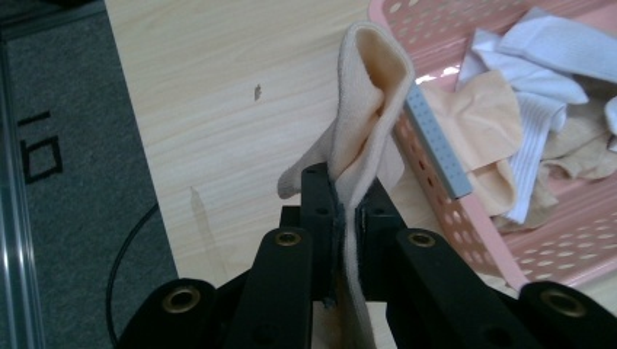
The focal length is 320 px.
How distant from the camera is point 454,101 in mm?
262

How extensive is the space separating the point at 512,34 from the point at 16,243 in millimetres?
1229

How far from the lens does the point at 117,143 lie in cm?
96.9

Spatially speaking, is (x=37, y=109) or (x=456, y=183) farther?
(x=37, y=109)

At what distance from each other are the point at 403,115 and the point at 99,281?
0.980 metres

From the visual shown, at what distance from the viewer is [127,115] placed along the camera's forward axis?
38.92 inches

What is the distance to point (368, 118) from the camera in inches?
3.75

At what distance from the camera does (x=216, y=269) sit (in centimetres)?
25.4

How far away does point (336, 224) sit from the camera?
3.44 inches

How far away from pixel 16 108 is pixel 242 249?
1.196 metres

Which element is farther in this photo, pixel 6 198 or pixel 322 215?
pixel 6 198

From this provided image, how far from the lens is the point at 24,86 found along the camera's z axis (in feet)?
3.375

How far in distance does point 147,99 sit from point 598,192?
0.400 metres

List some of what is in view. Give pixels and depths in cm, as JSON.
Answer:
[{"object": "beige sock", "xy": [364, 124], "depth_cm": 9.5}, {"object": "basket", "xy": [466, 211], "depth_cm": 17.9}]

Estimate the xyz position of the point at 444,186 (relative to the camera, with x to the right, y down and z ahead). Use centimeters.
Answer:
(8.2, 0.7, 18.9)

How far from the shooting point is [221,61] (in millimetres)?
298

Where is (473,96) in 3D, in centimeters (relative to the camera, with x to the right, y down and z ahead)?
(13.3, -6.3, 25.3)

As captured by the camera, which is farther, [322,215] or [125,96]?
[125,96]
